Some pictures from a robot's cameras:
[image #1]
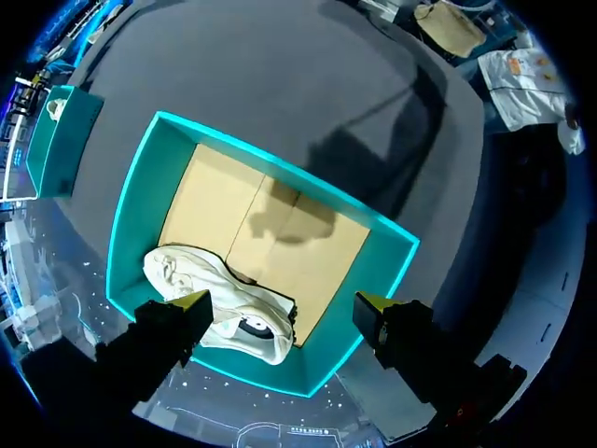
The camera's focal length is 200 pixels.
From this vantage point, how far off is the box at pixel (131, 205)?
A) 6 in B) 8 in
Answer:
B
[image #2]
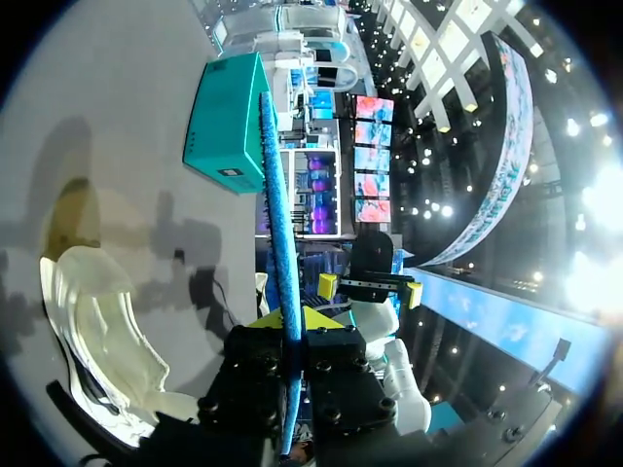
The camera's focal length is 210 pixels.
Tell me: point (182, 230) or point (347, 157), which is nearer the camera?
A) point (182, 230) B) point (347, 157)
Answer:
A
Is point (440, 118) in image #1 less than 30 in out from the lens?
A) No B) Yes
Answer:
B
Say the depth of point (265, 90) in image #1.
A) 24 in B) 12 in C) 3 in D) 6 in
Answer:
B
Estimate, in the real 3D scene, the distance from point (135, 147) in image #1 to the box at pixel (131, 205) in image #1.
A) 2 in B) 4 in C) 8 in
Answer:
C
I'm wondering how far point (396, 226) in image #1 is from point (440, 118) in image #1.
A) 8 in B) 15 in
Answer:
B
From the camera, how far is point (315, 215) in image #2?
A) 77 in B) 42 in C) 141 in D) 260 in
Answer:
D
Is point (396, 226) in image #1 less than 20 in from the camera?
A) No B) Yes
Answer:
B
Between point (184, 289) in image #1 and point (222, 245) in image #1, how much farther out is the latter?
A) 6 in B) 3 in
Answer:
B
